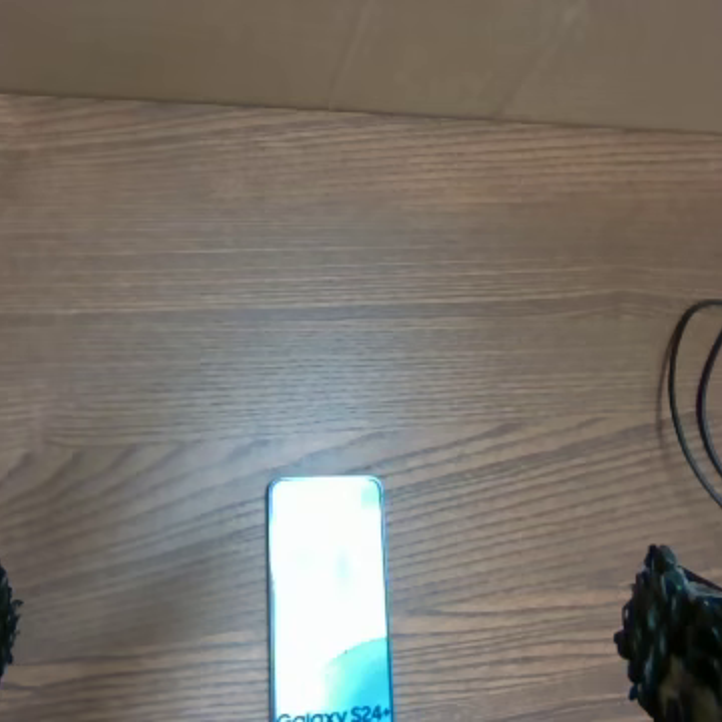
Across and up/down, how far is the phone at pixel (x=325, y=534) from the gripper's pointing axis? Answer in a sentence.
Shift 0.3 centimeters to the left and 21.3 centimeters down.
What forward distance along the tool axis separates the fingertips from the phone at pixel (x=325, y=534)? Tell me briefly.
25.8 centimeters along the approach axis.
